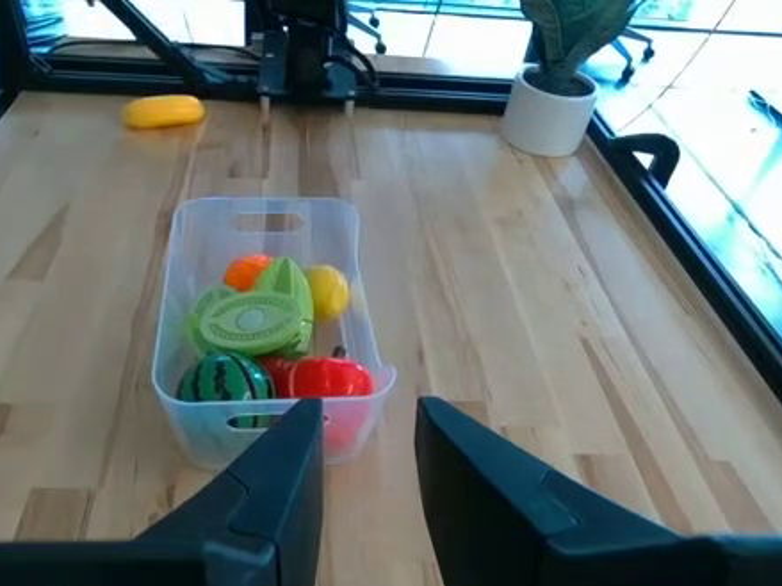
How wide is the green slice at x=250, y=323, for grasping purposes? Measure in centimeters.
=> Around 6.6 centimeters across.
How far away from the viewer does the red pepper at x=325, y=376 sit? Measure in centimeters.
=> 35.1 centimeters from the camera.
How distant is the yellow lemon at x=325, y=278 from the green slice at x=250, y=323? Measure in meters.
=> They're about 0.064 meters apart.
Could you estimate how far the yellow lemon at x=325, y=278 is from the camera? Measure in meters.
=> The yellow lemon at x=325, y=278 sits about 0.405 meters away.
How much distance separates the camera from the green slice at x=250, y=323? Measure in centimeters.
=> Roughly 37.9 centimeters from the viewpoint.
